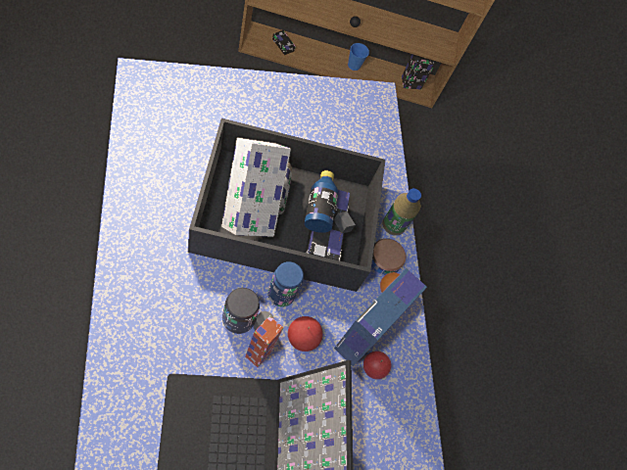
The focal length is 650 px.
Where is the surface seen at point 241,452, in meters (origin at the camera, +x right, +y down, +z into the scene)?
(-0.144, 0.436, 1.307)

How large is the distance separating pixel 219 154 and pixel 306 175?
0.721ft

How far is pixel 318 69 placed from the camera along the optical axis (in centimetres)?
280.5

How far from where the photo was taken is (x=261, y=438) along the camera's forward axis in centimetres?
132.6

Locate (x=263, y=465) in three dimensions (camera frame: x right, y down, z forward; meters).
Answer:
(-0.101, 0.460, 1.304)

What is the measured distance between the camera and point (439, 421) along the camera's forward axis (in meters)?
2.238

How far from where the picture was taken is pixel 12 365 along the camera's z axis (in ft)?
6.720

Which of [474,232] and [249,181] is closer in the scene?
[249,181]

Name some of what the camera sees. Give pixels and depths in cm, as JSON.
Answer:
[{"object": "can", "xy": [388, 257], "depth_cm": 154.2}, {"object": "bottle", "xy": [321, 204], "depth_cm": 144.7}, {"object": "box", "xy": [255, 188], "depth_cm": 139.1}]

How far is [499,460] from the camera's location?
2.219 metres

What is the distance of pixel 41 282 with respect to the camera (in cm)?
218.1

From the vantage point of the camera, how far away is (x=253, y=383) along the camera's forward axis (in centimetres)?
137.3

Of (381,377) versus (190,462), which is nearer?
(190,462)

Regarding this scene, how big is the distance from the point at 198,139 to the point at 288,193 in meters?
0.263

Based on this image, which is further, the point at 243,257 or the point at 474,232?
the point at 474,232

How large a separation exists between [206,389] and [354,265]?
40.5cm

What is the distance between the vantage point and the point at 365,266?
1.437 metres

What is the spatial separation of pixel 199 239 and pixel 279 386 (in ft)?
1.175
